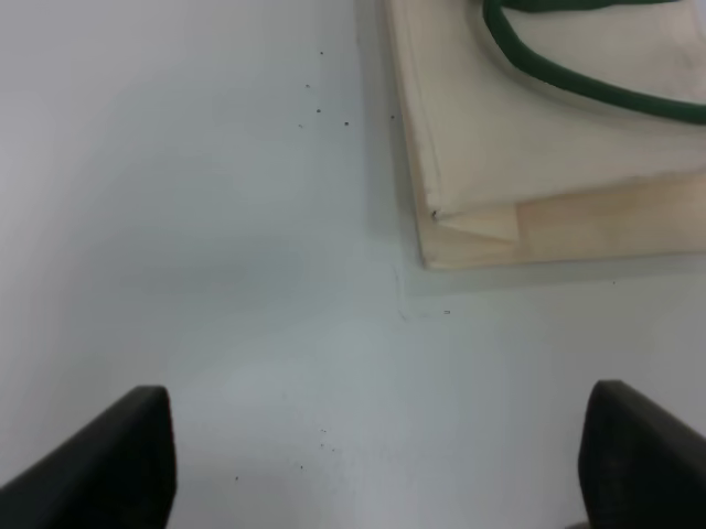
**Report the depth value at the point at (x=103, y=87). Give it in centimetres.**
about 48.4 centimetres

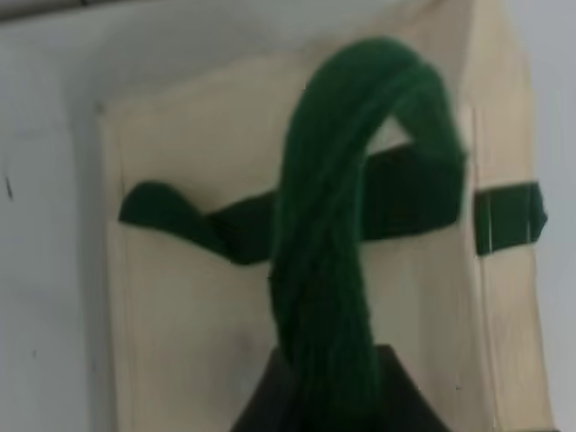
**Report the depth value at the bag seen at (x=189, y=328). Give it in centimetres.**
about 40.0 centimetres

